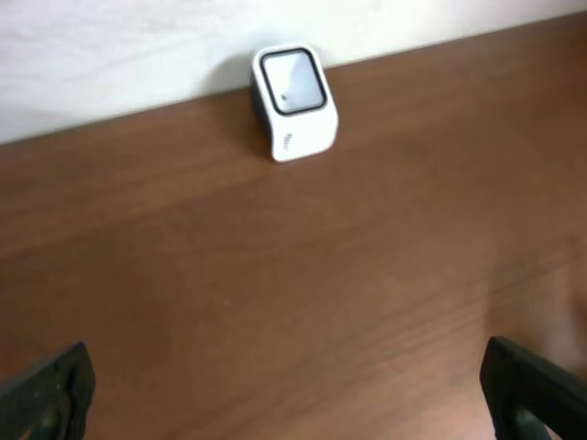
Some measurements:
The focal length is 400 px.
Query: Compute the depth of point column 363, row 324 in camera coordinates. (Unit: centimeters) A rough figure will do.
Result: about 45 cm
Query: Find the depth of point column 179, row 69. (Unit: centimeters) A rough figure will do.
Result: about 51 cm
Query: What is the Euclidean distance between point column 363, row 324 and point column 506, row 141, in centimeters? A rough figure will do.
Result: about 39 cm
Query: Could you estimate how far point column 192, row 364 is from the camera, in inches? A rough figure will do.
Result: about 16 in
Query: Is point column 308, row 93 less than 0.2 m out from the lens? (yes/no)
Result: no
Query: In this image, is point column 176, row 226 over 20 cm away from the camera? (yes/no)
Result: yes
